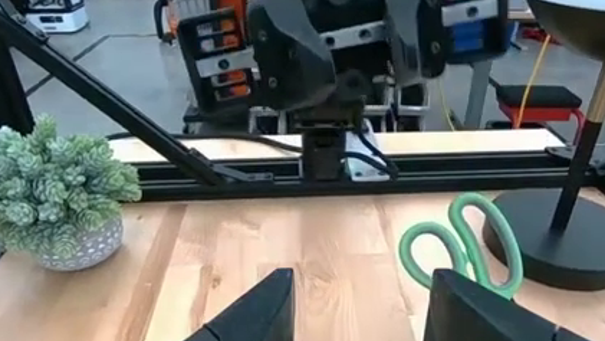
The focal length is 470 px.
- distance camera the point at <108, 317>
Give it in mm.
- About 423 mm from the camera.
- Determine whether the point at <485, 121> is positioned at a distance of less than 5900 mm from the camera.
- yes
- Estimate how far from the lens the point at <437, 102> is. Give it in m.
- That's 2.683 m.
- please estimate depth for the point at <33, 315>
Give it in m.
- It's roughly 0.425 m from the lens.
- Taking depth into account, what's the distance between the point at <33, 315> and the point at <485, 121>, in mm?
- Around 2510 mm, point to point.
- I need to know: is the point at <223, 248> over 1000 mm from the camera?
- no
